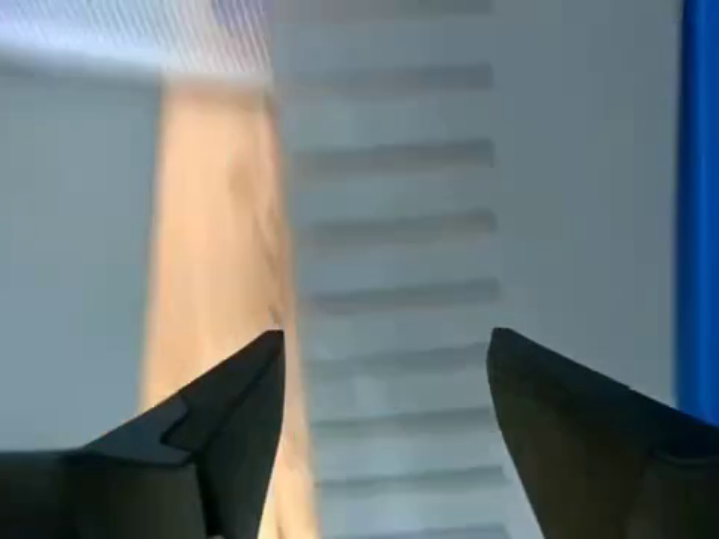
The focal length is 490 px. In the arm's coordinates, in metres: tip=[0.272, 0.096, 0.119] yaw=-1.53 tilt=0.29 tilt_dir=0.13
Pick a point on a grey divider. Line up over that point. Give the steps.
Grey divider: at (11, 150)
Going straight down, the gripper lands at: (375, 291)
Gap right in the image: about -0.176 m
Gap up in the image: about 0.068 m
Image right, in the arm's axes = (cos(yaw), sin(yaw)) = (cos(-1.53), sin(-1.53)) = (0.041, -0.999)
Image up, in the arm's axes = (-sin(yaw), cos(yaw)) = (0.999, 0.041)
Move = gap right * image right + gap up * image up = -0.176 * (0.041, -0.999) + 0.068 * (0.999, 0.041) = (0.061, 0.179) m
New position = tip + move = (0.272, 0.096) + (0.061, 0.179) = (0.333, 0.275) m
Distance to move = sqrt(0.061^2 + 0.179^2) = 0.189 m
Lined up before the move (within 0.02 m)? 0.189 >= 0.02, so no
